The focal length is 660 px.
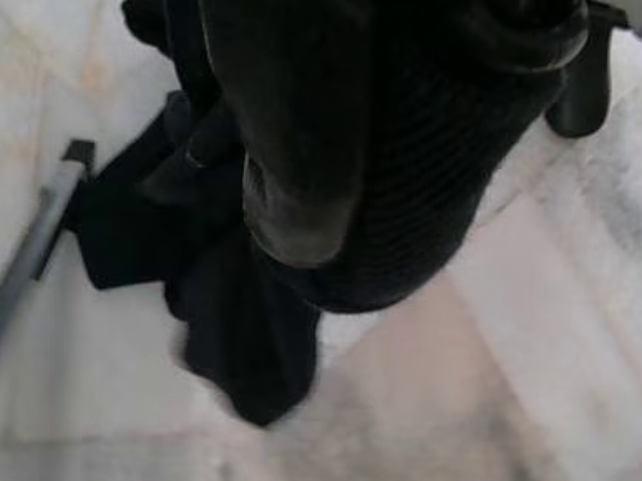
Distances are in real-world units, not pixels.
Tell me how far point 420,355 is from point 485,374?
0.067m

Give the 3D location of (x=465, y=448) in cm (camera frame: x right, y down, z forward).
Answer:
(13.9, 20.1, 62.1)

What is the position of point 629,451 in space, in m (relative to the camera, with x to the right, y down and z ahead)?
(0.311, 0.213, 0.637)

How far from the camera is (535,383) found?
62.7 centimetres

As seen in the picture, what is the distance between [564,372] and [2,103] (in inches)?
22.32

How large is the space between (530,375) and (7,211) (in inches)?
19.64

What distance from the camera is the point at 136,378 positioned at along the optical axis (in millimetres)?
585

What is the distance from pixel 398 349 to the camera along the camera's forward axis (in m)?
0.614

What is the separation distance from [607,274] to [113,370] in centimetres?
47.3

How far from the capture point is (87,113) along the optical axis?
0.584 m

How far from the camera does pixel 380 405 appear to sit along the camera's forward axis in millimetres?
613

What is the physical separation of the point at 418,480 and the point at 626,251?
0.988 ft

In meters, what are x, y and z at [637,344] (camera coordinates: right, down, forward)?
(0.314, 0.102, 0.636)

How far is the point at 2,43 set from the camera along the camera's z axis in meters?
0.582

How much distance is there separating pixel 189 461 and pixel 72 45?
379 mm

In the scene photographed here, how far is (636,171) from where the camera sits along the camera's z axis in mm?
634

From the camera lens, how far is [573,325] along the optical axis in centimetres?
63.0

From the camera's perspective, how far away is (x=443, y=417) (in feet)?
2.031
